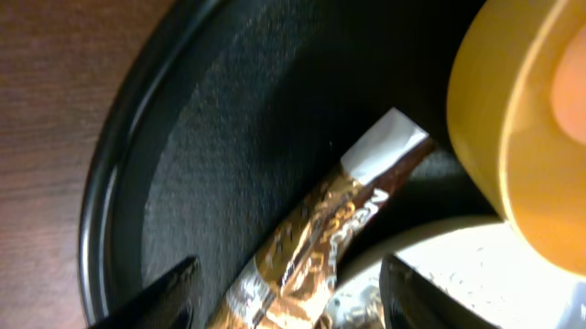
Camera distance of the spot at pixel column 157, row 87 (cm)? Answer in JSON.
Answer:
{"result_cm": 9.7}
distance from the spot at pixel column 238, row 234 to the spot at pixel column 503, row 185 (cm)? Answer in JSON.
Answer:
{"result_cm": 10.1}
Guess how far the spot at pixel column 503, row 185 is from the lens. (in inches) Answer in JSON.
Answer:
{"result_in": 3.1}
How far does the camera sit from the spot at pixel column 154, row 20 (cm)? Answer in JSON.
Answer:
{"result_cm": 10.1}
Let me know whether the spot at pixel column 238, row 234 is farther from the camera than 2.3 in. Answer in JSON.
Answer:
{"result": true}
